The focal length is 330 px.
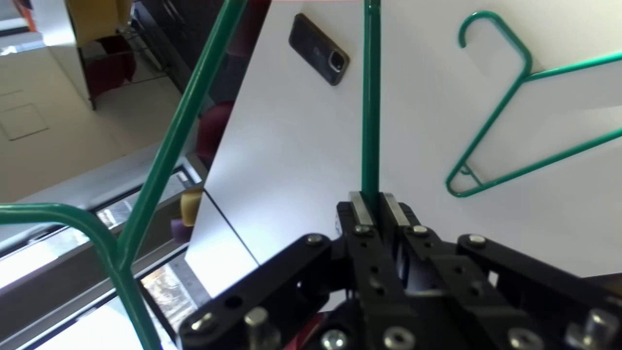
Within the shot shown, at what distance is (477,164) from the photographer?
555mm

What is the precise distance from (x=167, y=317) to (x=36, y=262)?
49.84 inches

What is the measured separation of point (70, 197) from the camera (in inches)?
111.44

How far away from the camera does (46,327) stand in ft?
8.598

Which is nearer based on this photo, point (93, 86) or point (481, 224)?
point (481, 224)

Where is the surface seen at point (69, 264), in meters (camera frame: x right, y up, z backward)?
(-1.922, -0.733, -2.708)

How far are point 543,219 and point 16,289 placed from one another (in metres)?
3.370

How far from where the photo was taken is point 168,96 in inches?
125.90

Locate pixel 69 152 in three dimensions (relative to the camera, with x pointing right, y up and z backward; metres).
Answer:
(-1.879, 0.173, -2.648)

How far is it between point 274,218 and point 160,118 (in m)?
2.335

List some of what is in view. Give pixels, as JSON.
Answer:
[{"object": "green plastic hanger", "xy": [372, 122]}]

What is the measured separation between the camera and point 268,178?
3.623ft

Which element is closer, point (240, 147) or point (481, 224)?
point (481, 224)

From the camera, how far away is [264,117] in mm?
953

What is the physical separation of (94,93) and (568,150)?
10.292 feet

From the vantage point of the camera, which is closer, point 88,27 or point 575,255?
point 575,255

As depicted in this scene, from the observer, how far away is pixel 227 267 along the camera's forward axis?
200.0 centimetres

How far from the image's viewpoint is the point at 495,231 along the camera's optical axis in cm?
59.1
